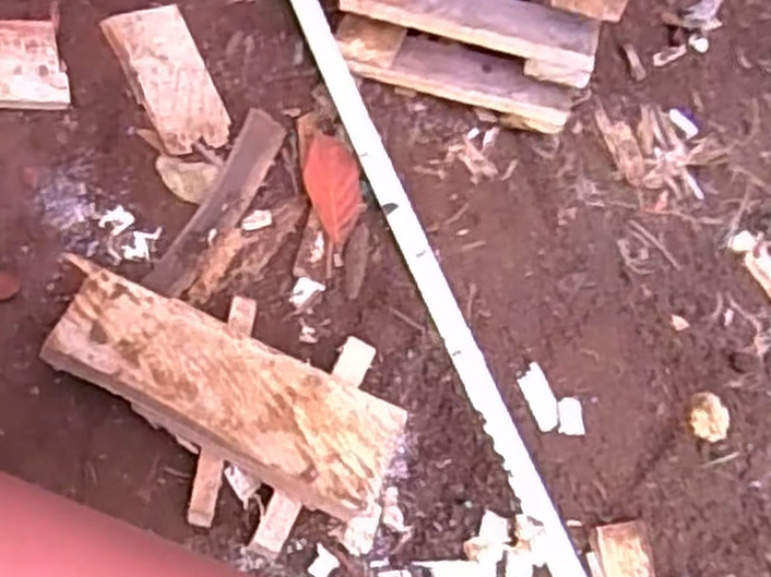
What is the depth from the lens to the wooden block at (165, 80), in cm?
83.0
